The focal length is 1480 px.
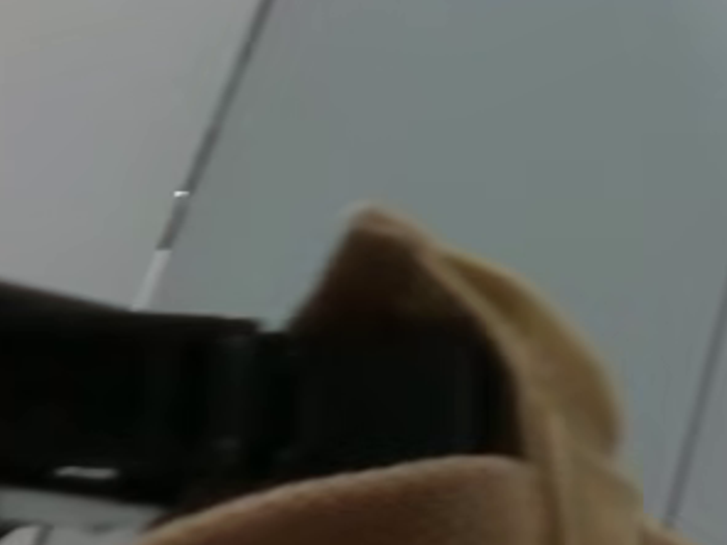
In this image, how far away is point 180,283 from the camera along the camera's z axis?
0.93 m

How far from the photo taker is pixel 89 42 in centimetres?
91.6

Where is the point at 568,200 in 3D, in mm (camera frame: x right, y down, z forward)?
(101, -36, 725)

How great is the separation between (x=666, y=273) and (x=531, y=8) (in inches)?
8.24

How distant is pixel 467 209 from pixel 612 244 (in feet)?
0.34

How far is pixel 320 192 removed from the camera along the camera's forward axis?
86.8cm

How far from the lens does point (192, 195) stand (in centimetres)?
95.7

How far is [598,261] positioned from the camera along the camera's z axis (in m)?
0.69

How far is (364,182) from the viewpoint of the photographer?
84.2cm

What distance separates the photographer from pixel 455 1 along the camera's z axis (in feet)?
2.81

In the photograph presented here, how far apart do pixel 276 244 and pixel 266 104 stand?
0.373 feet

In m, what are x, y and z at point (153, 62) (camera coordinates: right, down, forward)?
(-0.131, -0.132, 0.947)

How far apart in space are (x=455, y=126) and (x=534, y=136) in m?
0.06

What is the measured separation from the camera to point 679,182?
68.0 cm

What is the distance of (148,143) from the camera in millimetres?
950

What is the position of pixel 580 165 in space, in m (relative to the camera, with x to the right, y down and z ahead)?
(0.108, -0.053, 0.730)

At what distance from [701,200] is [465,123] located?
0.18 meters

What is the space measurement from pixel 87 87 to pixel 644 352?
1.377ft
